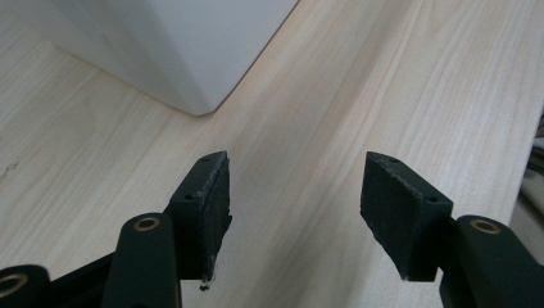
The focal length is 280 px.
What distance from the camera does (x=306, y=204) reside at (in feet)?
0.488

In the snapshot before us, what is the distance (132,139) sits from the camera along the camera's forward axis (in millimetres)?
173

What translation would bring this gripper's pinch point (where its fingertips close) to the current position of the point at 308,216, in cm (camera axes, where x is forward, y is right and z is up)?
(3.3, 1.0, -2.5)

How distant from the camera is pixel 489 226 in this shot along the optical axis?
0.217 ft

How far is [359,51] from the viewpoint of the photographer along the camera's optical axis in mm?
178

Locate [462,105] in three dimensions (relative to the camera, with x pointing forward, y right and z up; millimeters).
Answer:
(159, 109, 28)

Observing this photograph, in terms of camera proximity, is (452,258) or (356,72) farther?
(356,72)

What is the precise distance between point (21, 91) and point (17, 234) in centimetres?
10.2

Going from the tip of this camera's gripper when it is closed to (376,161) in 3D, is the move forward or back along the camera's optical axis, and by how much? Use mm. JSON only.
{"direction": "back", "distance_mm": 21}

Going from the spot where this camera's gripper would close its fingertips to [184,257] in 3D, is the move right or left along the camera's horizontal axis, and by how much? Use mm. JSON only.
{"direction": "left", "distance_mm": 33}

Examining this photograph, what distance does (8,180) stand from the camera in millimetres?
172

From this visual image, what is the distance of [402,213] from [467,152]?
102 mm

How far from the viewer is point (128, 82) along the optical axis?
0.176 meters

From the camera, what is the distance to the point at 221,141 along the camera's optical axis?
0.166m

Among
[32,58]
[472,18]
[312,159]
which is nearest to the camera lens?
[312,159]

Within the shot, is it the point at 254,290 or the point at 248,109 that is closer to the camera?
the point at 254,290

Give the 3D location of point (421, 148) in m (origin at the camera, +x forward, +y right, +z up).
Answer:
(0.153, 0.082, 0.003)

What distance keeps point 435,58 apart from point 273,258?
0.154 metres

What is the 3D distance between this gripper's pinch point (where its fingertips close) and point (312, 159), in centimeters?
4.6

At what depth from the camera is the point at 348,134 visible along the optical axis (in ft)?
0.525

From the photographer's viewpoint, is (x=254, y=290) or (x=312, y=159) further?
(x=312, y=159)

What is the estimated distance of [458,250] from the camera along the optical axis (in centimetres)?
6.3

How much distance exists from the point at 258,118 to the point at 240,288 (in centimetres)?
9.4

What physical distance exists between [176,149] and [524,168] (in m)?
0.191

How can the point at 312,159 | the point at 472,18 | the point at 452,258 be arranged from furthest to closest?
the point at 472,18
the point at 312,159
the point at 452,258

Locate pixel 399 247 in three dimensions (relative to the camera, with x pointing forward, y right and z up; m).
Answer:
(0.078, 0.036, -0.026)

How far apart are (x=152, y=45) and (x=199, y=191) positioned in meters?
0.067
